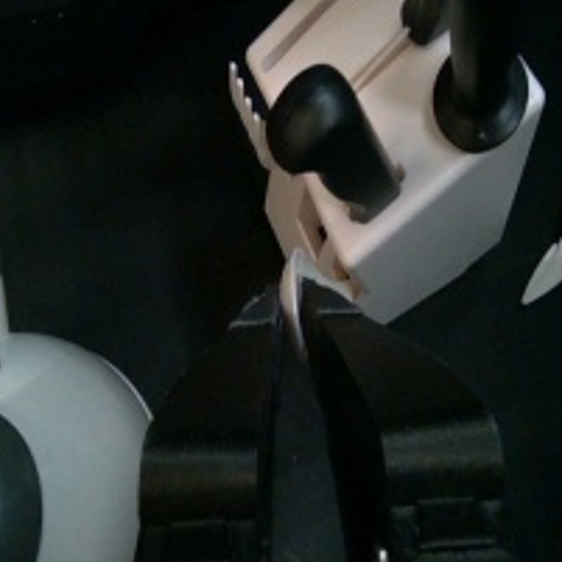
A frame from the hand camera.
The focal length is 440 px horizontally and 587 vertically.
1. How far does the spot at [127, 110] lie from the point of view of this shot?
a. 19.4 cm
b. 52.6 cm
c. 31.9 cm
c. 31.9 cm
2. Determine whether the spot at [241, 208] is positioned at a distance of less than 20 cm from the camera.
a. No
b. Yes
a. No
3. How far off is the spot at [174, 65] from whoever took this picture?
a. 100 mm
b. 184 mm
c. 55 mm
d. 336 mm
d. 336 mm
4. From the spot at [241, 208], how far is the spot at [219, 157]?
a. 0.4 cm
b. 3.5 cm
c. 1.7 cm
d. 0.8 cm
b. 3.5 cm
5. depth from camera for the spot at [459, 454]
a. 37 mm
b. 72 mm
b. 72 mm
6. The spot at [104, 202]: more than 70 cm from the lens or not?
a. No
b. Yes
a. No
